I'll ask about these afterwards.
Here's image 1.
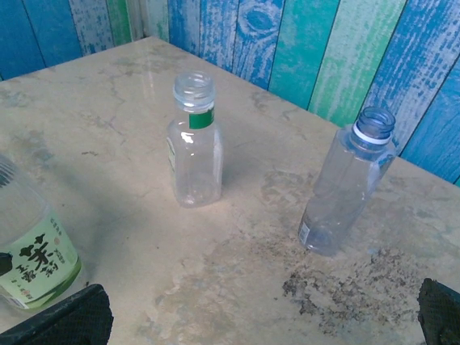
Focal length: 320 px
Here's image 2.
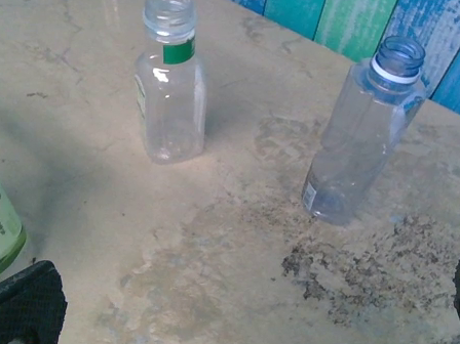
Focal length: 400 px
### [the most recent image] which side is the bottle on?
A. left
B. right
B

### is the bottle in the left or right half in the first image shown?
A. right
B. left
A

